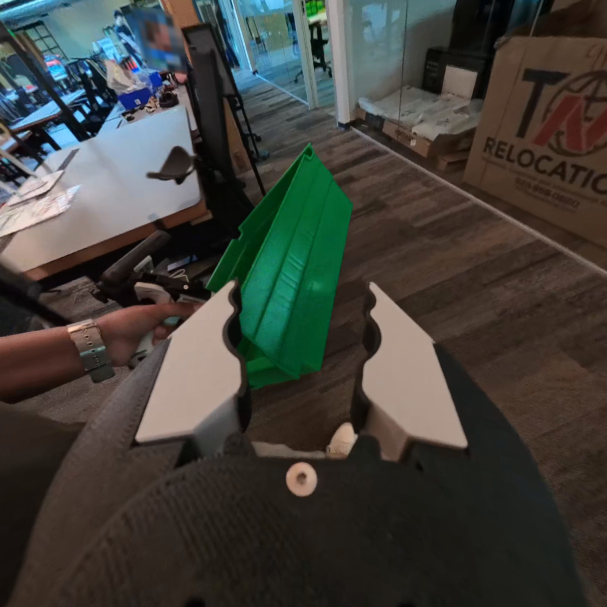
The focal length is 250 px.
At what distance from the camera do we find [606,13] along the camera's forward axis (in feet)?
4.166

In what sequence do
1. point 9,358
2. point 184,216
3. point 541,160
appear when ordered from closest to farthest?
1. point 9,358
2. point 184,216
3. point 541,160

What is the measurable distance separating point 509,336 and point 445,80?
269.4 centimetres

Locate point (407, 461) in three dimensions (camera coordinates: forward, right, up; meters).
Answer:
(0.064, 0.026, -0.040)

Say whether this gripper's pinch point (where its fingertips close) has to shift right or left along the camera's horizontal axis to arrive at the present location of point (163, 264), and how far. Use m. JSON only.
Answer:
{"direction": "left", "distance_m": 0.999}

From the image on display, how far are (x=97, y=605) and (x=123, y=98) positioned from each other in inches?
130.14

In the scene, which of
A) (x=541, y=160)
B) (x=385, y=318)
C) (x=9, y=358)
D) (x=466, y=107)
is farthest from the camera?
(x=466, y=107)

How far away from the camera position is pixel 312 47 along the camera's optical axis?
12.415 feet

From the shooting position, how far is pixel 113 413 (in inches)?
2.59

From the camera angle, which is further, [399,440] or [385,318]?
[385,318]

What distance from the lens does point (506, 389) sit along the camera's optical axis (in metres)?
1.019

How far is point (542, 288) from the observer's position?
1.245 meters

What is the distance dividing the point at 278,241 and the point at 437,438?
20.3 centimetres

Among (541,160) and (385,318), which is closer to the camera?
(385,318)

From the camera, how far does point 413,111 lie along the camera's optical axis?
2.243 m

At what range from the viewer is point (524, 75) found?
126.8 centimetres

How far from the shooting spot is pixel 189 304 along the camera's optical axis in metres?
0.363

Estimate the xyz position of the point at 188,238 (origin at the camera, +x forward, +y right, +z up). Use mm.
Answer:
(1128, -509, 288)

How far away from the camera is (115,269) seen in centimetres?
34.1

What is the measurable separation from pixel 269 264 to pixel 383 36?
11.269ft

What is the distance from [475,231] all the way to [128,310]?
1841mm

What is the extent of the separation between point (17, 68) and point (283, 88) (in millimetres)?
5009

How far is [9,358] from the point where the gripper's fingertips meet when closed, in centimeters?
32.2

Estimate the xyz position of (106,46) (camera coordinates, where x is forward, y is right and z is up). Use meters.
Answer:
(4.651, -3.600, 4.697)

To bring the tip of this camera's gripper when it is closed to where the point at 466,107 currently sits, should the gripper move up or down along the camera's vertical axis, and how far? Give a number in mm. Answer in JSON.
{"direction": "up", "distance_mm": 1589}

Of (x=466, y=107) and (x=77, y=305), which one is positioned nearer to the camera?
(x=77, y=305)

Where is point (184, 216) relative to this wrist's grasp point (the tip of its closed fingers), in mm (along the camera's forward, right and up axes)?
(509, -309, 211)
